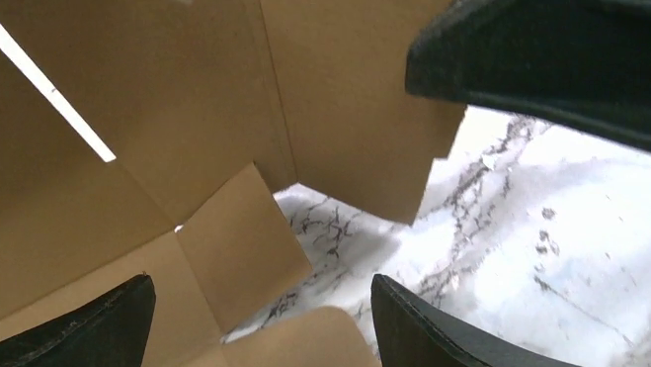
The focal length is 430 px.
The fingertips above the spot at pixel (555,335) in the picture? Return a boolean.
True.

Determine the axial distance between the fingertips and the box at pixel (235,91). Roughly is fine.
Close to 6 centimetres.

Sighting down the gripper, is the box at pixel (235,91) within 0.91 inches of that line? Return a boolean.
false

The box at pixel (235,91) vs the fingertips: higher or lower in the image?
In the image, the box at pixel (235,91) appears higher than the fingertips.

